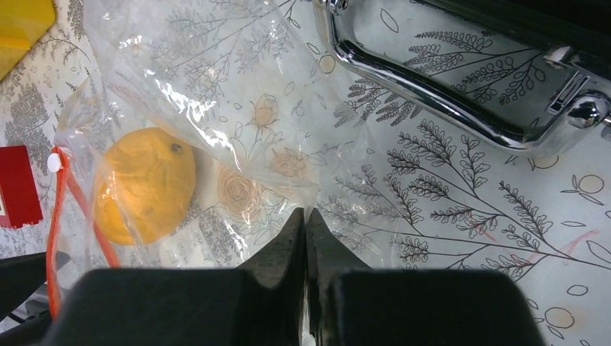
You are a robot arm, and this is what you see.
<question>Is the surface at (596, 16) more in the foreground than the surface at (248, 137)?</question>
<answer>yes</answer>
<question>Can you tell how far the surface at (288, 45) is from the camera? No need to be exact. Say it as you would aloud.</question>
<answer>seventeen centimetres</answer>
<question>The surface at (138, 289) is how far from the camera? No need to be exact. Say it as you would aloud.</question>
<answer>three centimetres</answer>
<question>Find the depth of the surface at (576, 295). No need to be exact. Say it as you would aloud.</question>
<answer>twelve centimetres</answer>
